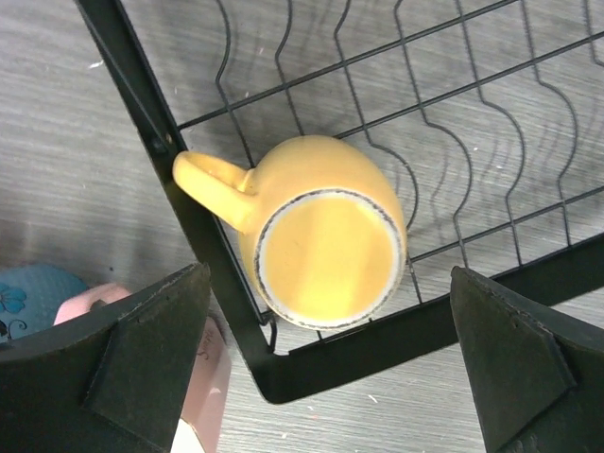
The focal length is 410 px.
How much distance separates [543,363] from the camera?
0.080 meters

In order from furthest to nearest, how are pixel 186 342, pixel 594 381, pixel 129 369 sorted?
pixel 186 342 > pixel 129 369 > pixel 594 381

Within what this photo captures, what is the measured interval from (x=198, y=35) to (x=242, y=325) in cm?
17.2

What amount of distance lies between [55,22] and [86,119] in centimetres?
5.5

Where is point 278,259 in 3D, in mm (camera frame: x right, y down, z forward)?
(-8, 12, 151)

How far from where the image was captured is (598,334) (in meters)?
0.082

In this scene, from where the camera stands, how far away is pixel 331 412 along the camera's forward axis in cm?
31.8

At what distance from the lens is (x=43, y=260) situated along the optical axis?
286 millimetres

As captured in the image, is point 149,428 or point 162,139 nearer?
point 149,428

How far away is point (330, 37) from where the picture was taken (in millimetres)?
244

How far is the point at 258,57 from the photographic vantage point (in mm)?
250

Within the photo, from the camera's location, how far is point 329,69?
0.749 ft

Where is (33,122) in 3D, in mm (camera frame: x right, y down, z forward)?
(-163, -64, 262)

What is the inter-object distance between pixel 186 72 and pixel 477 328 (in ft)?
0.723

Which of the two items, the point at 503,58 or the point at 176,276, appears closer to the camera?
the point at 176,276

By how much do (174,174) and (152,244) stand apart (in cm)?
9.9

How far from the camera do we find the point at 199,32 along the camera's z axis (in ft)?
0.811
